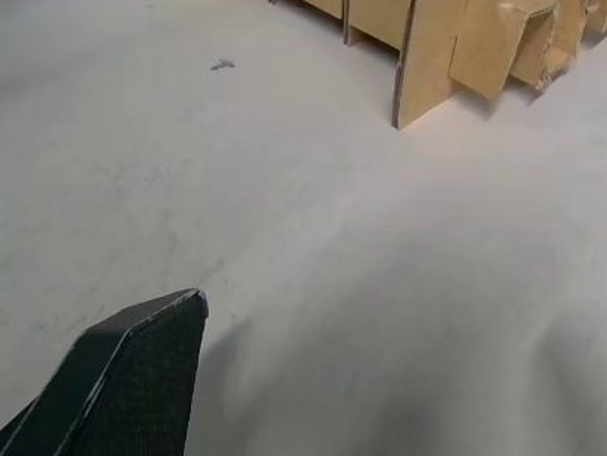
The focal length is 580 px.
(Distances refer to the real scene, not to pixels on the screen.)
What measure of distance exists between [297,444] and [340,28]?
0.16m

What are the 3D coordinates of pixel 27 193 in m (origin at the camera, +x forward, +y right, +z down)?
(0.164, -0.074, -0.009)

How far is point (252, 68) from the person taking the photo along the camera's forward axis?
204mm

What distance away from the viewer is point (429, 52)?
182mm

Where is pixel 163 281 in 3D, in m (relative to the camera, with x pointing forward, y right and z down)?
(0.142, -0.033, 0.013)

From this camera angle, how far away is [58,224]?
0.511 feet

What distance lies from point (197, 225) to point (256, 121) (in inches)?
1.79

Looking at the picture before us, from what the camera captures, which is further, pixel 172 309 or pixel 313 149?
pixel 313 149

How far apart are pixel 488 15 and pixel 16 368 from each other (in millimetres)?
158

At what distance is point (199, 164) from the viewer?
6.72 inches

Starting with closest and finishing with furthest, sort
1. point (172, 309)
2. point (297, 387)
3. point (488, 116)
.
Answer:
point (172, 309)
point (297, 387)
point (488, 116)

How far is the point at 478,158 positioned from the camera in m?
0.17

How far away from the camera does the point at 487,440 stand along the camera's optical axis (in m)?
0.11

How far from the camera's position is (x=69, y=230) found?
0.15m

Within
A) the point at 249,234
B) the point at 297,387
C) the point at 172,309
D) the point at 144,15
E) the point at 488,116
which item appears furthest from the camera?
the point at 144,15

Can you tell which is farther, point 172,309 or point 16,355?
point 16,355

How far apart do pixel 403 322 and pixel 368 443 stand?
0.03 meters

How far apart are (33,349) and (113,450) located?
2.86 inches

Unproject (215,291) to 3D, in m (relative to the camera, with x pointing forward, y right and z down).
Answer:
(0.140, -0.021, 0.015)

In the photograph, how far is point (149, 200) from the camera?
0.16 metres

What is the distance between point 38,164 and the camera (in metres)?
0.17

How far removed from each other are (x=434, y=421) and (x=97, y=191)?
107mm

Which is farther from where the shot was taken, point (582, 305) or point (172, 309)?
point (582, 305)
